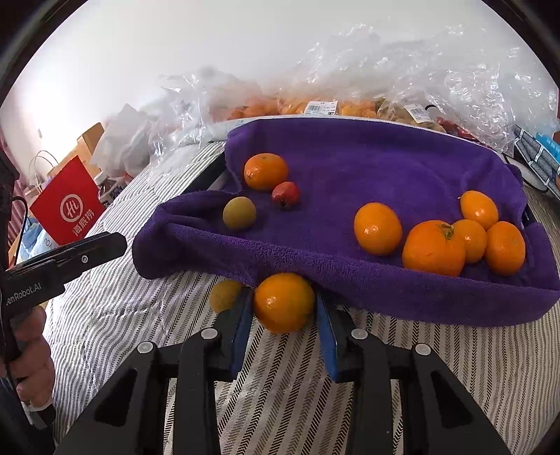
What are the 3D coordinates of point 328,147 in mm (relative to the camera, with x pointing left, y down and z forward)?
(-52, -107, 236)

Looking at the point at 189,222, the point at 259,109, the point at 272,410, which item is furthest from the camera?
the point at 259,109

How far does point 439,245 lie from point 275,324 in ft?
0.322

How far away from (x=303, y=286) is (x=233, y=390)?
74 millimetres

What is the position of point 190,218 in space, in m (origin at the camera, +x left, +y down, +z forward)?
(0.074, -0.015, 0.158)

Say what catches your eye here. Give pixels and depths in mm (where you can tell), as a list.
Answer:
- small red fruit (285, 195): 169 mm
- green-yellow fruit (239, 212): 162 mm
- orange (284, 303): 102 mm
- purple towel (368, 158): 216 mm
- red box (70, 207)
- yellow fruit (224, 296): 122 mm

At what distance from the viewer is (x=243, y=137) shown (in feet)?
0.761

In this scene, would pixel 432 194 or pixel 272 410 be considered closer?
pixel 272 410

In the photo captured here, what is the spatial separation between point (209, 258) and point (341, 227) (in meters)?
0.099

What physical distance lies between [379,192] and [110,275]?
0.924 ft

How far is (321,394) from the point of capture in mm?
91

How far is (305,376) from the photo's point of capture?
100 millimetres

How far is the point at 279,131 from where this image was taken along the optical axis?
250 mm

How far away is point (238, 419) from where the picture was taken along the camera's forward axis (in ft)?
0.280

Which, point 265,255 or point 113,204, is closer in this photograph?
point 265,255

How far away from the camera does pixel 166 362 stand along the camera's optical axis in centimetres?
6.2

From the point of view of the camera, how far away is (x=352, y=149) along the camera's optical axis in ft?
0.749

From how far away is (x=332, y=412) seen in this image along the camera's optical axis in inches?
3.28
